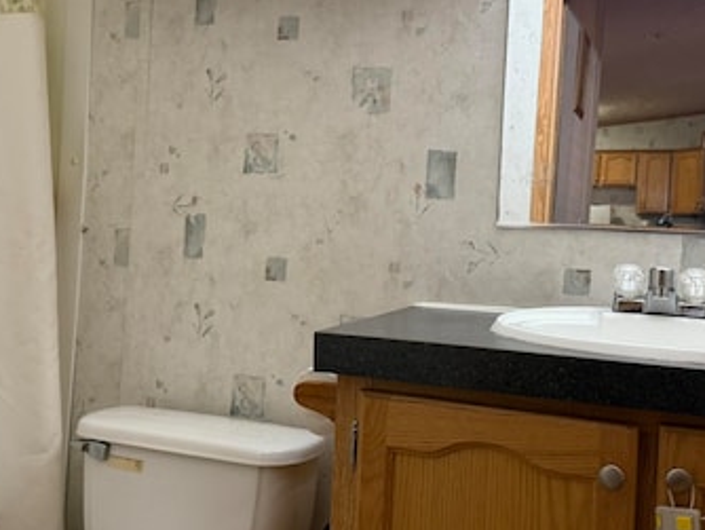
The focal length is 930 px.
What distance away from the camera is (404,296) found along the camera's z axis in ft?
5.92

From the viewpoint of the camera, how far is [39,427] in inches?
75.7

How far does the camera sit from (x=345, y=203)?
1.85 metres

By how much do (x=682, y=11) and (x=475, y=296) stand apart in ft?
2.07

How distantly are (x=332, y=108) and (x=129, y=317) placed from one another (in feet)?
2.11

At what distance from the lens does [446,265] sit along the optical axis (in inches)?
69.9

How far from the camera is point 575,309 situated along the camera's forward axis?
1.58m

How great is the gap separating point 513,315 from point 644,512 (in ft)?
1.41

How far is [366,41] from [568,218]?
52 cm

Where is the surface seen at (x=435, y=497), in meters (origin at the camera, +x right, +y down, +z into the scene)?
(0.11, 0.31, 1.25)

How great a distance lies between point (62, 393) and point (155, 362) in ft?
0.85

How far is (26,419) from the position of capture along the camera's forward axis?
1.92 m

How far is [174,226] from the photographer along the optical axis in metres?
1.98

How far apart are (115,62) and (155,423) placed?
0.79 m

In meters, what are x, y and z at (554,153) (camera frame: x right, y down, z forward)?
(0.37, -0.21, 1.71)

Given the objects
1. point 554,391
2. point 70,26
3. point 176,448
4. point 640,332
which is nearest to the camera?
point 554,391

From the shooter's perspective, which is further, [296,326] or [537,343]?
[296,326]

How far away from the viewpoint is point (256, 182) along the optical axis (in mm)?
1907

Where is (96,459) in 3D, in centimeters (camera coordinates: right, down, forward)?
(-49, 37, 180)

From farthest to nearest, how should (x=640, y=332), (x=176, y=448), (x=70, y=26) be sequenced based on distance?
(x=70, y=26)
(x=176, y=448)
(x=640, y=332)

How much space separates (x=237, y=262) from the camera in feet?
6.33

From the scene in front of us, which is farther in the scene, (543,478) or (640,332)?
(640,332)

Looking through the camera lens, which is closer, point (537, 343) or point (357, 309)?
point (537, 343)
